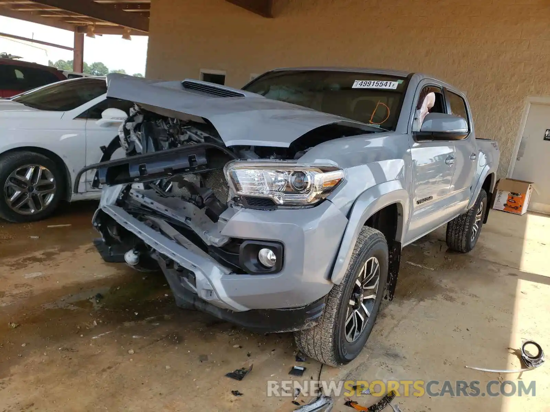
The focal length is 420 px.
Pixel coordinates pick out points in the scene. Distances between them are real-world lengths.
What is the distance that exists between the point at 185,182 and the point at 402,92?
1.70 meters

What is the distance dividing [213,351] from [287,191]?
121 cm

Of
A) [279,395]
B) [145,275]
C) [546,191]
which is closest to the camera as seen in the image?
[279,395]

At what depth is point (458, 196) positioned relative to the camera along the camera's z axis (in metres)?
3.93

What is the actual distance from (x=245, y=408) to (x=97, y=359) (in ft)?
2.97

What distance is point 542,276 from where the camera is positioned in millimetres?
4648

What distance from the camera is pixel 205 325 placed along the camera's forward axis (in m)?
2.82

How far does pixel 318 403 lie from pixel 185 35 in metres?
11.7

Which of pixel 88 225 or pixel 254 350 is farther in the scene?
pixel 88 225

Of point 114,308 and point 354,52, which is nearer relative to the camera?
point 114,308

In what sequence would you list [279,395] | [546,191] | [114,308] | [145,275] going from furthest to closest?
[546,191] → [145,275] → [114,308] → [279,395]

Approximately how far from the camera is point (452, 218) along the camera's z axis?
4.05 metres

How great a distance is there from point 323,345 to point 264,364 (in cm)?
42

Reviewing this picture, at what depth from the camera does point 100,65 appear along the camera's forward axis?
34594 millimetres

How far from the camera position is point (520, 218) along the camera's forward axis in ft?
25.1

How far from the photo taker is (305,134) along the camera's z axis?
2.13 metres

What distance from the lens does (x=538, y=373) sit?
272 centimetres

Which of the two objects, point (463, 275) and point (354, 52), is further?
point (354, 52)

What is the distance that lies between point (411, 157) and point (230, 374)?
1.77 metres

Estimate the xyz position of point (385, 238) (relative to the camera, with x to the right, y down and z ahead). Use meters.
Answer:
(0.76, 0.22, 2.87)

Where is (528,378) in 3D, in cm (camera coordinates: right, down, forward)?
(162, 111, 266)

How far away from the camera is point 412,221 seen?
2.99 m

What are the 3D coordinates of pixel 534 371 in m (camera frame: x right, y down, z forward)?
(1.71, 1.09, 2.74)
